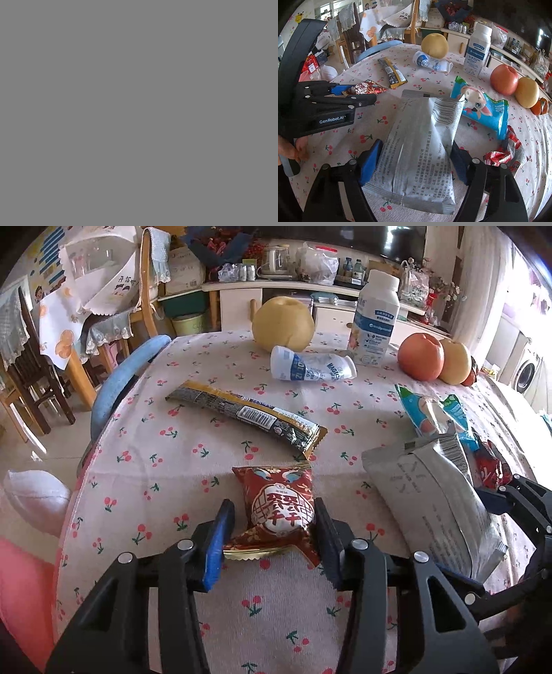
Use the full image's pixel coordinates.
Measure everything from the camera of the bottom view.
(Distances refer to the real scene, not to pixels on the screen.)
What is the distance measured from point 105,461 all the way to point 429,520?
253 mm

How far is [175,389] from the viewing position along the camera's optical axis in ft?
0.689

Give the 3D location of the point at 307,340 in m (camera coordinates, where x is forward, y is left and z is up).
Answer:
(0.238, -0.044, 0.139)

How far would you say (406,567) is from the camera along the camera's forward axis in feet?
0.206

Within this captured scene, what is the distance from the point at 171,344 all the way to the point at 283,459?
0.954 feet

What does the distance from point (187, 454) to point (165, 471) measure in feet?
0.073

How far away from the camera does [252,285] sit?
891mm

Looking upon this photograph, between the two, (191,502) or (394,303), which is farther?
(394,303)

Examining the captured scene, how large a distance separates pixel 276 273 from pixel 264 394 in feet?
3.816

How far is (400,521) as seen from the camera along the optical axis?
11.7cm

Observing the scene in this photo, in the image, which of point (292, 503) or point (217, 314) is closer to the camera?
point (292, 503)

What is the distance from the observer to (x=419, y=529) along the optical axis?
104 mm

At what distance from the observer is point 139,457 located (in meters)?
0.151

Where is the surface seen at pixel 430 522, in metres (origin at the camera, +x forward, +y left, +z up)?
(0.098, -0.097, -0.044)

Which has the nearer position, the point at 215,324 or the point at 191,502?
the point at 191,502

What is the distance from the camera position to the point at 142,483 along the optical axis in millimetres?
136

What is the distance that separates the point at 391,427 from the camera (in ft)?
0.590
